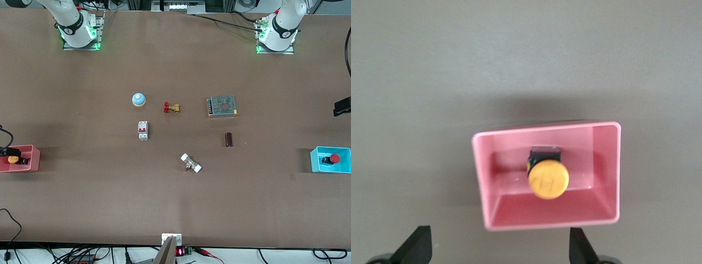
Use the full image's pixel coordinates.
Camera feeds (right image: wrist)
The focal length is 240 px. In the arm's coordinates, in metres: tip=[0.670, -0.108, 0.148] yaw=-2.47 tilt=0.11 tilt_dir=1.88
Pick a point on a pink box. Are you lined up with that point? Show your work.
Pink box: pixel (615, 171)
Where the gripper would land: (513, 167)
Offset right in the picture ≈ 0.112 m
Offset up in the picture ≈ 0.013 m
Picture right, in the arm's axes = (cos(yaw), sin(yaw)) = (cos(-2.47), sin(-2.47)) = (-0.783, -0.622)
Picture up, in the arm's axes = (-sin(yaw), cos(yaw)) = (0.622, -0.783)
Move = offset right × picture right + offset up × picture up = 0.112 × (-0.783, -0.622) + 0.013 × (0.622, -0.783) = (-0.080, -0.080) m
New position = tip + move = (0.670, -0.108) + (-0.080, -0.080) = (0.590, -0.188) m
Length of the move = √((-0.080)² + (-0.080)²) = 0.113 m
Lined up (within 0.02 m)? 0.113 ≥ 0.02, so no
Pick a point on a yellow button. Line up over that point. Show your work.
Yellow button: pixel (547, 178)
Where the gripper would land: (513, 167)
Offset right in the picture ≈ 0.038 m
Offset up in the picture ≈ 0.013 m (measured in the arm's xy plane; from this camera angle, the point appears below the landing spot)
Picture right, in the arm's axes = (cos(yaw), sin(yaw)) = (cos(-2.47), sin(-2.47)) = (-0.783, -0.622)
Picture up, in the arm's axes = (-sin(yaw), cos(yaw)) = (0.622, -0.783)
Move = offset right × picture right + offset up × picture up = 0.038 × (-0.783, -0.622) + 0.013 × (0.622, -0.783) = (-0.022, -0.034) m
New position = tip + move = (0.670, -0.108) + (-0.022, -0.034) = (0.648, -0.142) m
Length of the move = √((-0.022)² + (-0.034)²) = 0.040 m
Lined up before moving (within 0.02 m)? 0.040 ≥ 0.02, so no
